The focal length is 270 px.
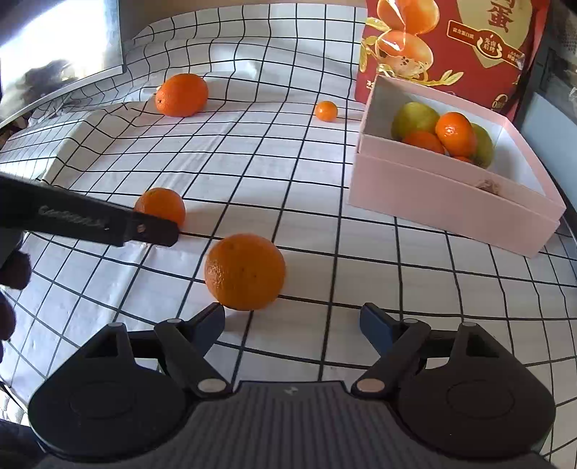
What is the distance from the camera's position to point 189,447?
35 mm

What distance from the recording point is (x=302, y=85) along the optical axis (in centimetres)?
36.4

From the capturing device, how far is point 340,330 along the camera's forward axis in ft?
0.510

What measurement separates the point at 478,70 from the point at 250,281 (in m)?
0.369

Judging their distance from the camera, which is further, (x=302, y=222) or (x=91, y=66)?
(x=91, y=66)

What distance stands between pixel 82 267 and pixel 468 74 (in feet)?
1.572

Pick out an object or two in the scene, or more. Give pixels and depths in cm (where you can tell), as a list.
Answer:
- pink box (450,209): 18.6 cm
- screen (54,54)
- tiny mandarin (326,110): 30.9 cm
- orange (245,272): 13.7 cm
- red printed bag (450,43): 22.3 cm

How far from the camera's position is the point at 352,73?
0.368 metres

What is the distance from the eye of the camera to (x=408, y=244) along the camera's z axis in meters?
0.196

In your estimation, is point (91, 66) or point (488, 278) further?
point (91, 66)

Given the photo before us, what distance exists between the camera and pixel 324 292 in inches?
6.79

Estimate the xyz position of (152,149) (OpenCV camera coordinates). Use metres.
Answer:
(-0.176, -0.120, 0.295)

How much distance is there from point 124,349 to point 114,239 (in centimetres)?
7.2

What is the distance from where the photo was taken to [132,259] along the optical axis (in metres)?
0.187

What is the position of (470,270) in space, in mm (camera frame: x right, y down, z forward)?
(143, 21, 180)

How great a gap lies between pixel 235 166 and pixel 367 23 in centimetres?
29.1

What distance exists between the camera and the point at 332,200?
22.8cm

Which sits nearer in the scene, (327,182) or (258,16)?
(327,182)
